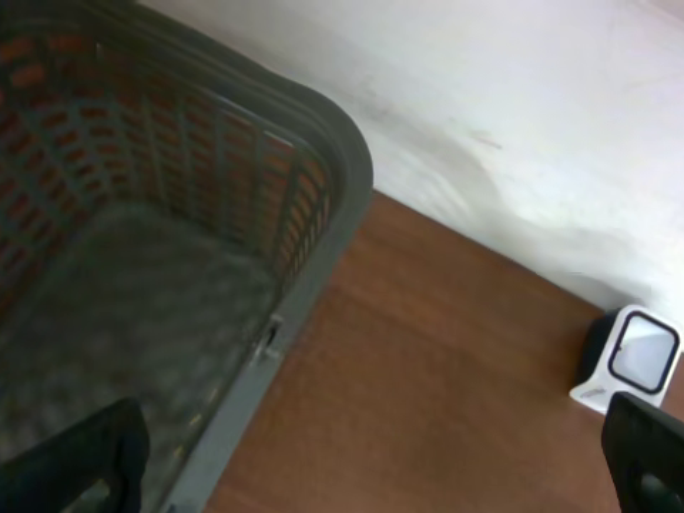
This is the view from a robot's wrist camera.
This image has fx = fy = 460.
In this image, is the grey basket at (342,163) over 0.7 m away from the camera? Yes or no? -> No.
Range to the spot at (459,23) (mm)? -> 396 mm.
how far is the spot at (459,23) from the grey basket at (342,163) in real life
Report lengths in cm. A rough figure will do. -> 19 cm.
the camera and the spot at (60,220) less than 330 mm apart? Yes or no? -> No.
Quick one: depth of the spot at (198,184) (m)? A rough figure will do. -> 0.47 m.
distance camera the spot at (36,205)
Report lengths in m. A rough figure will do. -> 0.46 m.
